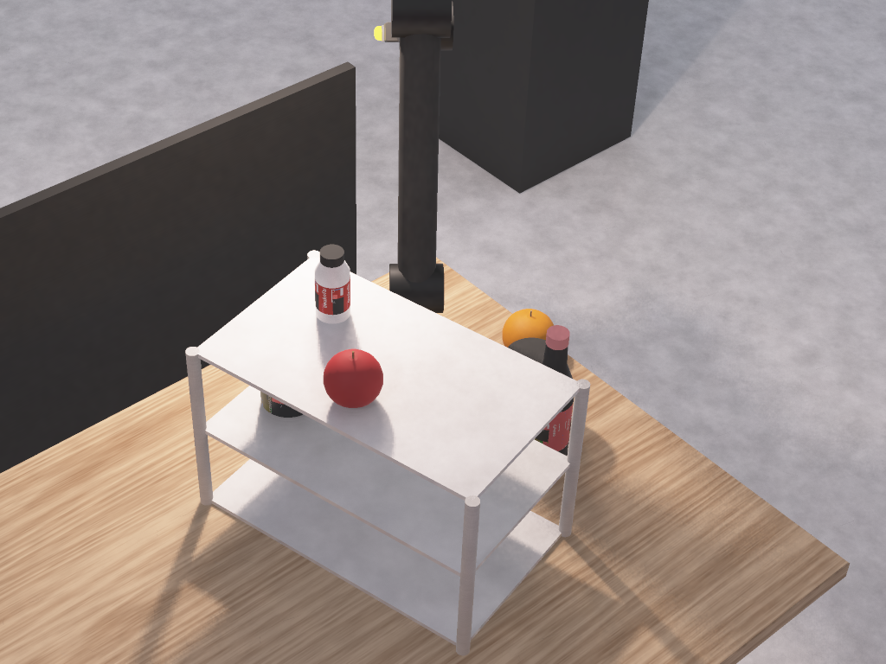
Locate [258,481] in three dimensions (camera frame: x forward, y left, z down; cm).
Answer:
(213.9, 24.9, 20.1)

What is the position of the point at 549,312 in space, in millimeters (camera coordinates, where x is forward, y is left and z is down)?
(3380, -228, -42)

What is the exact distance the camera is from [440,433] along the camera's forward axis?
1.85 m

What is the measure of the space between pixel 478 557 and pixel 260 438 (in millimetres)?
334

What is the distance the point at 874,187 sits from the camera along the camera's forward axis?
3.76 m

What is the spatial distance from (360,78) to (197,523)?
7.093 ft

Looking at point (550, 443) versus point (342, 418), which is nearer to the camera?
point (342, 418)

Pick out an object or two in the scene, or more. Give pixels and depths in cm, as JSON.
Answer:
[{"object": "bottle", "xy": [332, 285], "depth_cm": 194.5}]

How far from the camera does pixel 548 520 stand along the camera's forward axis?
82.75 inches

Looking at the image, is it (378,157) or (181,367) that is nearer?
(181,367)

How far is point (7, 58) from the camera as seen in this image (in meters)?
4.07

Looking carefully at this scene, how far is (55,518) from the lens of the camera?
2.09 meters

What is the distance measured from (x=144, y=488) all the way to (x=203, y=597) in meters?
0.21

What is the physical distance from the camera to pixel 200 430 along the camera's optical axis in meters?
2.02

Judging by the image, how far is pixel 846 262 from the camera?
3543 millimetres

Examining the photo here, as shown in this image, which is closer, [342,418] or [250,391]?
[342,418]

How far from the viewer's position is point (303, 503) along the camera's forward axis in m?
2.11

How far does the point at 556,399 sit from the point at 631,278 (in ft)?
5.30
